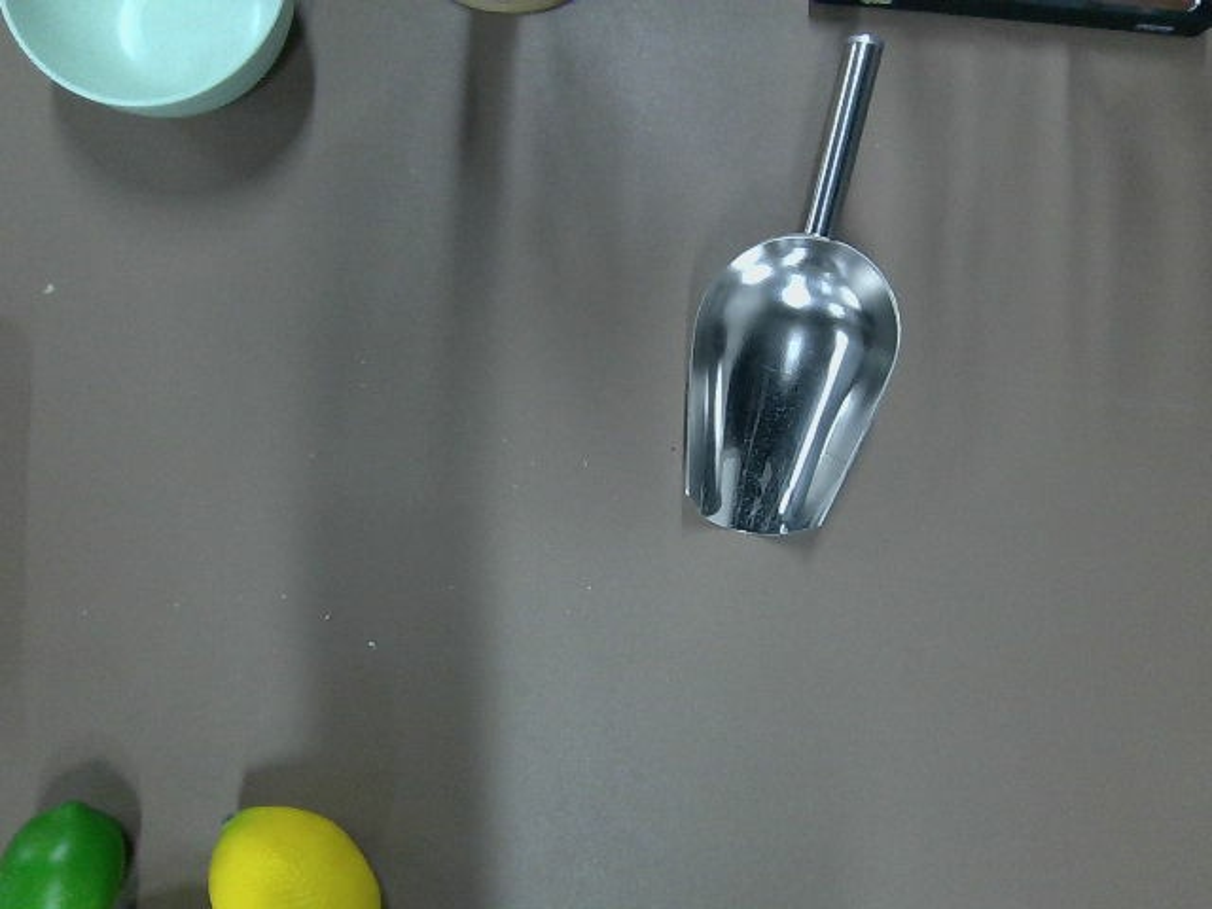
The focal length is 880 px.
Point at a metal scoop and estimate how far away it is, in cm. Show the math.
Pixel: (798, 326)
Edge pixels: (739, 257), (899, 321)
Size in the image = sqrt((899 - 739)^2 + (321 - 257)^2) = 172 px
Real size ≈ 8.1 cm
Depth = focal length * real size / size in the image = 880 * 8.1 / 172 = 41.4 cm
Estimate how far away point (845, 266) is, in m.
0.409
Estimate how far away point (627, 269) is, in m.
0.453
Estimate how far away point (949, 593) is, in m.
0.451
